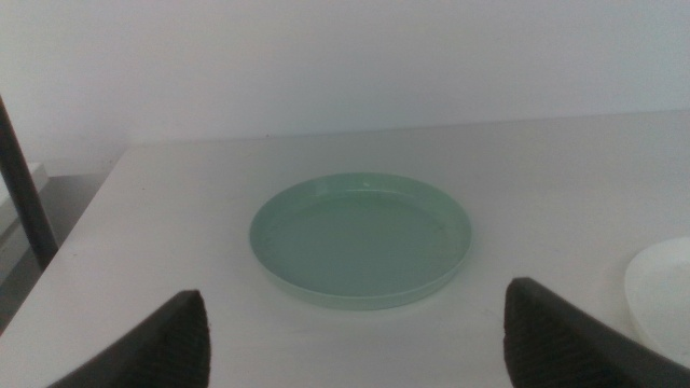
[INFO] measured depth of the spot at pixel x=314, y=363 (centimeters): 31
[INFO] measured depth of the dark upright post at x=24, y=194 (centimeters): 40
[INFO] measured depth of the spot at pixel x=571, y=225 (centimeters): 43
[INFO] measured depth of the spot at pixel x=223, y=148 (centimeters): 61
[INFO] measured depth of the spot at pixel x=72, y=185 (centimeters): 64
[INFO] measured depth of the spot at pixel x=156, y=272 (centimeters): 40
